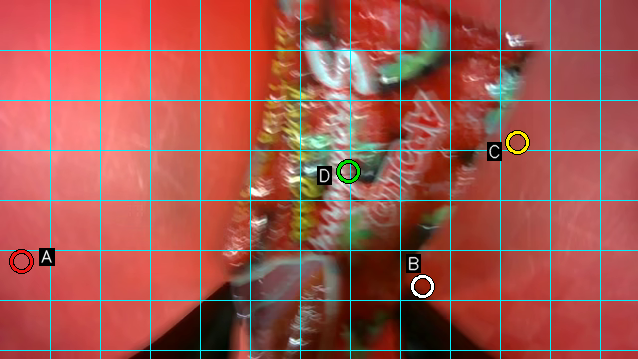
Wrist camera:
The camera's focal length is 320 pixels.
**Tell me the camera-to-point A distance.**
That's 9.6 cm.

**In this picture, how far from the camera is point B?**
About 9.7 cm.

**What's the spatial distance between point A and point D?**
Roughly 10.1 cm.

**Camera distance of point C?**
The camera is 8.5 cm from point C.

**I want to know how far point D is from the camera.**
Point D sits about 8.0 cm away.

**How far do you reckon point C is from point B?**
4.9 cm

